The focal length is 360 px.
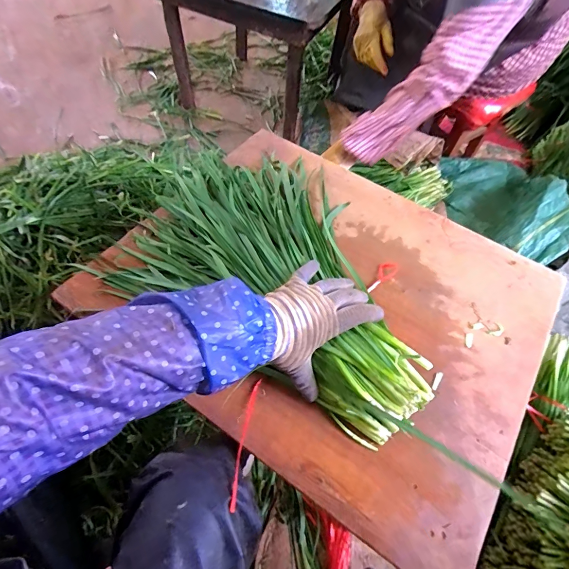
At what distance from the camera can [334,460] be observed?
39.8 cm

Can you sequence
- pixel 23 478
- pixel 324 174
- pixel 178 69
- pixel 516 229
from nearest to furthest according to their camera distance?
1. pixel 23 478
2. pixel 324 174
3. pixel 516 229
4. pixel 178 69

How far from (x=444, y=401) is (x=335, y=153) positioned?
64.5 cm

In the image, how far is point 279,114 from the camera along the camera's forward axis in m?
1.31

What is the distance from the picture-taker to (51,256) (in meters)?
0.72

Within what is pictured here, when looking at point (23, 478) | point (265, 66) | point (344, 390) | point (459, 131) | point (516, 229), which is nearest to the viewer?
point (23, 478)

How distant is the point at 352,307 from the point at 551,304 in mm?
330

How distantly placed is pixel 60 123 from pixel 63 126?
0.045 ft

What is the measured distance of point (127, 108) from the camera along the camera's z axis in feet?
4.14

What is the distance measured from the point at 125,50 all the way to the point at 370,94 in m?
0.99

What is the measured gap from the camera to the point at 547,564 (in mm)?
534

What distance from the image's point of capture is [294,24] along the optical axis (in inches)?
37.24

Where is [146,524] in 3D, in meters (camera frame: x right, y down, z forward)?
(-0.131, 0.227, 0.339)

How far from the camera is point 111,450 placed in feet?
2.24

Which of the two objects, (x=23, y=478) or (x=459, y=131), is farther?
(x=459, y=131)

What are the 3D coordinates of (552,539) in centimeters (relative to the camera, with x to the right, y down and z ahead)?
(41.6, 39.5, 55.0)

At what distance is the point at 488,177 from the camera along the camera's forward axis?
3.314 feet

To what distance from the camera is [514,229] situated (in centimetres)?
80.1

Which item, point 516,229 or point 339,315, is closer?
point 339,315

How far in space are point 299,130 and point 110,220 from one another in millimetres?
728

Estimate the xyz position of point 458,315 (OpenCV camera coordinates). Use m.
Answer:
(0.245, 0.044, 0.505)

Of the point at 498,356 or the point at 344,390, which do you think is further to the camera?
the point at 498,356

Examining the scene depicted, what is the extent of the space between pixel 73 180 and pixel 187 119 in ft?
1.99
